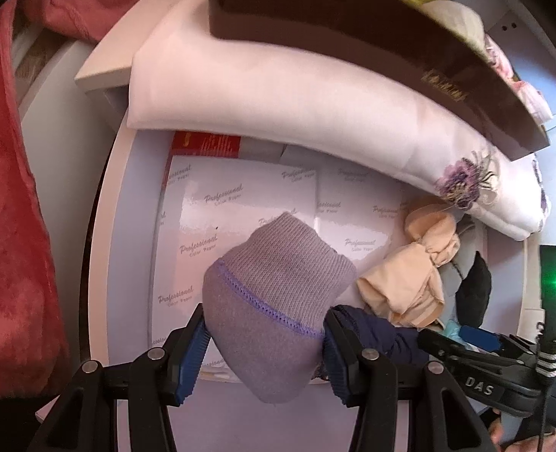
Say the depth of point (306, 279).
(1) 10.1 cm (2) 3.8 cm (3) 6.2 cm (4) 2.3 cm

(1)

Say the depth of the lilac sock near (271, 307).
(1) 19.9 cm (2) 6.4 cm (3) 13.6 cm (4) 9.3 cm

(4)

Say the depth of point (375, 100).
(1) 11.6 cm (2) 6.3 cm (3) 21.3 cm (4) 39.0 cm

(1)

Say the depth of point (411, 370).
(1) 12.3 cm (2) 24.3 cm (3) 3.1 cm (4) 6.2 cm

(4)

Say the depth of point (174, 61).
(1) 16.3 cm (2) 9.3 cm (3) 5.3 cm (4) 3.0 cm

(2)

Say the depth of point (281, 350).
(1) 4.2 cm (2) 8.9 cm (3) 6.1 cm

(2)

